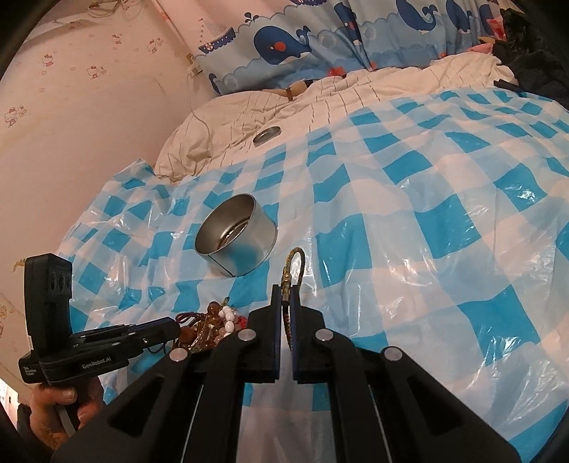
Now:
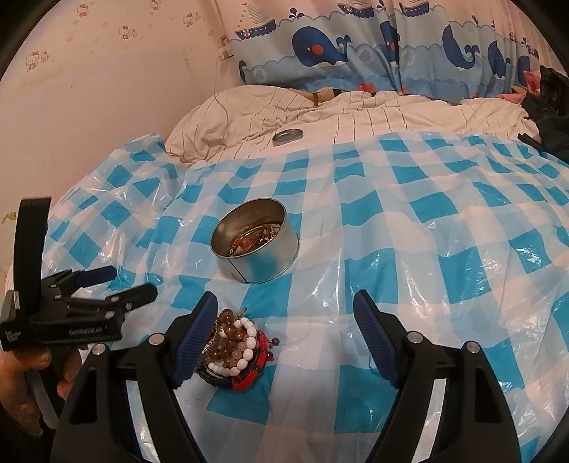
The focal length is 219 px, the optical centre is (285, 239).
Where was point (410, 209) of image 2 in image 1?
[382, 174]
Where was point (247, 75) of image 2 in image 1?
[220, 86]
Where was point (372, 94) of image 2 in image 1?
[343, 77]
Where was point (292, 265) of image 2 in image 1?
[271, 251]
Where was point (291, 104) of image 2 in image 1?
[267, 104]
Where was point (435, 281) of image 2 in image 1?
[413, 238]
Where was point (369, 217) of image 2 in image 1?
[338, 190]
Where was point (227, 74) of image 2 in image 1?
[200, 89]
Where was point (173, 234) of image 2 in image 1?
[168, 247]
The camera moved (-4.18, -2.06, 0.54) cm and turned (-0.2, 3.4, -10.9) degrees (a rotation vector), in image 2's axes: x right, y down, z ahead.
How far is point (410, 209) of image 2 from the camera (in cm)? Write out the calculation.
Match in image 1: (382, 174)
Lens distortion: too large to triangulate
Depth by eye ≈ 25.0 cm
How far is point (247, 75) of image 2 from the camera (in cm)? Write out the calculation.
Match in image 1: (220, 86)
Lens distortion: too large to triangulate
Depth by eye ≈ 85.1 cm
